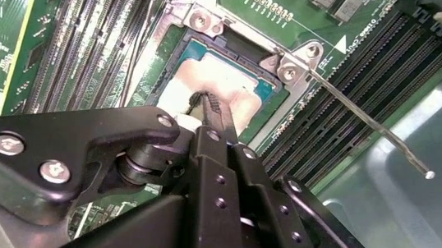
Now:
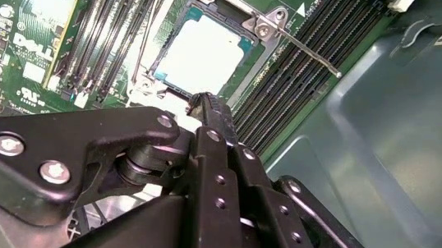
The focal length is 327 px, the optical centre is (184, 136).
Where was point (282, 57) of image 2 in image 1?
[311, 104]
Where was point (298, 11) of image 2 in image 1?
[337, 46]
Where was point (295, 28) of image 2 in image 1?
[331, 68]
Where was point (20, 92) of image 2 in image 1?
out of view
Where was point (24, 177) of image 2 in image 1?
on the gripper
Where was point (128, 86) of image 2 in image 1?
hidden
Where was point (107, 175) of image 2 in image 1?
on the gripper
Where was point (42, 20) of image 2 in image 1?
out of view
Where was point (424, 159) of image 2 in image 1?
out of view
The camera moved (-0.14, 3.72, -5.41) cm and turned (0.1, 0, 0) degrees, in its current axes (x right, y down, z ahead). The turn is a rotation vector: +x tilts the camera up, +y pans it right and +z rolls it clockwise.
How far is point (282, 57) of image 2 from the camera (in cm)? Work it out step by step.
Same point in image 1: (311, 104)
Lens distortion: small
Corrected for the turn = (311, 104) rotated by (-0.1, 0, 0) degrees = (311, 105)
Parallax in y = 105 - 57 = 48 px
Pixels from centre = 105 - 136 = -31 px
Depth = (focal length * move down - pixels from centre * move ahead) / parallax = (327 * 3.72 - (-31) * (-5.41)) / 48 = (1216.44 - 167.71) / 48 = 1048.73 / 48 = 21.8 cm
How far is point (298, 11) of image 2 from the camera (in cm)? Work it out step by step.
Same point in image 1: (337, 46)
Lens distortion: small
Corrected for the turn = (337, 46) rotated by (-0.1, 0, 0) degrees = (337, 47)
Parallax in x = 337 - 298 = 39 px
Pixels from centre = 337 - 184 = 153 px
Depth = (focal length * move right - pixels from centre * move ahead) / parallax = (327 * (-0.14) - 153 * (-5.41)) / 39 = (-45.78 - (-827.73)) / 39 = 781.95 / 39 = 20.1 cm
